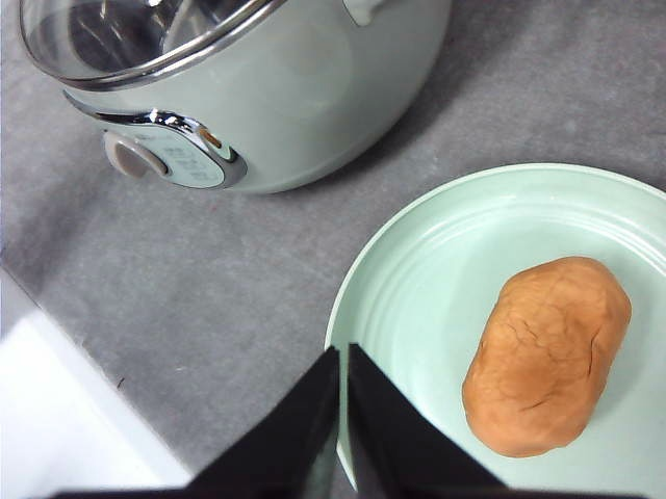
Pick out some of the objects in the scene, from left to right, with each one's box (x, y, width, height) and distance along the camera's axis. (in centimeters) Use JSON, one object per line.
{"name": "glass pot lid", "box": [20, 0, 265, 89], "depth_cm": 29.5}
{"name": "light green plate", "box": [326, 164, 340, 334], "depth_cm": 26.7}
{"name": "brown bread roll", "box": [462, 257, 170, 200], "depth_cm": 18.4}

